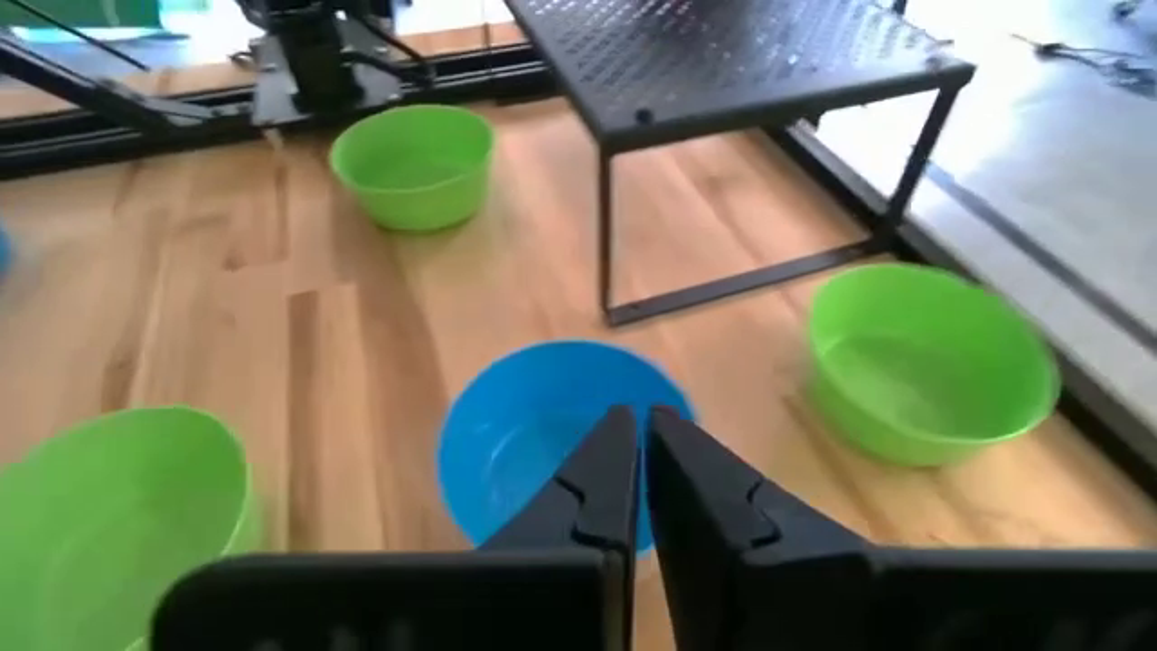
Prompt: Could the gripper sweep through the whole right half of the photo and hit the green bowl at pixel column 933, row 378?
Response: yes

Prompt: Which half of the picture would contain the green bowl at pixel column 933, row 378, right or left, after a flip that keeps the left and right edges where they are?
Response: right

